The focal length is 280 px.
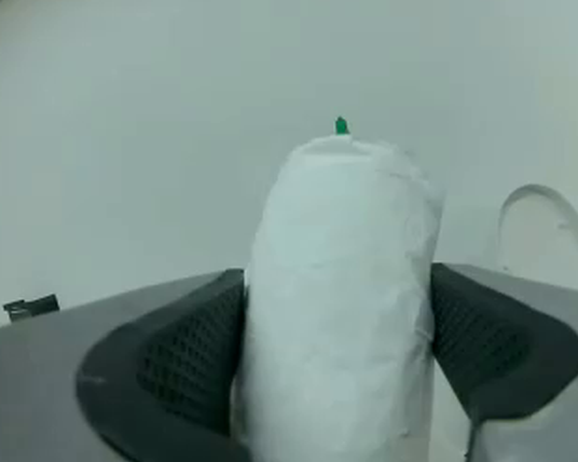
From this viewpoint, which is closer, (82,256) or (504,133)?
(504,133)

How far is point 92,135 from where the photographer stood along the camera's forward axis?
81.1 cm

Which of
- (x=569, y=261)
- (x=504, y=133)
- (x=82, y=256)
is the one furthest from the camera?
(x=82, y=256)

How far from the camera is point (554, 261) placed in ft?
2.06

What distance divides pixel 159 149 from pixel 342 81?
0.59 m

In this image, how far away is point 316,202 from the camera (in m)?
0.08

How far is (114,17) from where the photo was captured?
76.3 centimetres

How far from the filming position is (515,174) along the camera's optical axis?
0.73 meters

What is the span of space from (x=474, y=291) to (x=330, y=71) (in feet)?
2.74

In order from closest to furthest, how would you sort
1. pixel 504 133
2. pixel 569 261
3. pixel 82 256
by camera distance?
pixel 569 261 < pixel 504 133 < pixel 82 256

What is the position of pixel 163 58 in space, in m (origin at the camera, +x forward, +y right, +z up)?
(0.769, -0.433, 0.523)

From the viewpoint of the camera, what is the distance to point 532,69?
675 mm

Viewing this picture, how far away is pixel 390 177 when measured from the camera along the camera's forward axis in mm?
83

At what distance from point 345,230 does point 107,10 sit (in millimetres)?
1262

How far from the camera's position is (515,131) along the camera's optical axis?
28.04 inches

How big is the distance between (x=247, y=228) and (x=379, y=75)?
0.61 m

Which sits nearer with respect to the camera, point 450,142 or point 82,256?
point 450,142

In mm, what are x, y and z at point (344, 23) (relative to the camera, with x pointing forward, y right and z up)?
(716, 164, 657)

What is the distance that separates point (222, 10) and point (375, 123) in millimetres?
646

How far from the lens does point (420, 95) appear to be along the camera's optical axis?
0.73 m

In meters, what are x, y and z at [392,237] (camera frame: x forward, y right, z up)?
(0.080, 0.030, -0.003)

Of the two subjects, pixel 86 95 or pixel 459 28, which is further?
pixel 86 95

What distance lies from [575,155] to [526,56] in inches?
16.73
